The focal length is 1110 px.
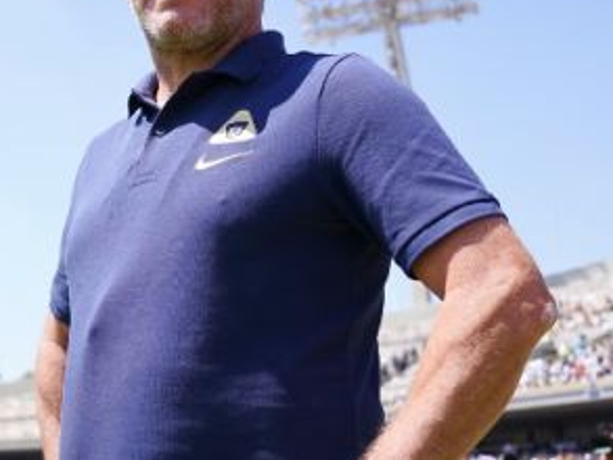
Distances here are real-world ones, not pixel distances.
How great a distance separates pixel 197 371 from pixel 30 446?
6963 centimetres

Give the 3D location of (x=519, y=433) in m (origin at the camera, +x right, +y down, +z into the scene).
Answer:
(8.58, 8.28, 45.49)

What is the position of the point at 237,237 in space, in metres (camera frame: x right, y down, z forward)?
(-0.13, 0.01, 2.04)

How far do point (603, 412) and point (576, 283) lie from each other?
14.8 metres

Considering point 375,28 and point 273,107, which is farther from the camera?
point 375,28

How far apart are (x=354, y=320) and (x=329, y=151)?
320 mm

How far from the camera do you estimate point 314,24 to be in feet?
184

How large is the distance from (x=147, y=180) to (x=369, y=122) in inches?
19.0

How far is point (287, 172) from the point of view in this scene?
2.05 meters

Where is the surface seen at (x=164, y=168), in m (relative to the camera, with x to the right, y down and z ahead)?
(-0.29, -0.12, 2.21)

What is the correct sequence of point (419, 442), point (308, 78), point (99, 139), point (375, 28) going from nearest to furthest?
point (419, 442) → point (308, 78) → point (99, 139) → point (375, 28)

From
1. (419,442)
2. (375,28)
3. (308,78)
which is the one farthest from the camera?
(375,28)

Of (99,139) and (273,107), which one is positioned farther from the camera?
(99,139)

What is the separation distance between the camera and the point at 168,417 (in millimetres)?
1982

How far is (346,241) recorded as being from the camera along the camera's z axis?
210 centimetres

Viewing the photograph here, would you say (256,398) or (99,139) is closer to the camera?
(256,398)

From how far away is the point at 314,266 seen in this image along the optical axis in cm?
206

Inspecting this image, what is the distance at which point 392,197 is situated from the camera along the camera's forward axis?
1976mm

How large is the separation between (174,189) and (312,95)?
0.32 meters

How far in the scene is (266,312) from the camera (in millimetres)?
2015

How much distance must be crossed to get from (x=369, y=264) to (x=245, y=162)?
31cm

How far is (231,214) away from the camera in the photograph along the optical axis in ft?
6.71

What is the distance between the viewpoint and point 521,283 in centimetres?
192
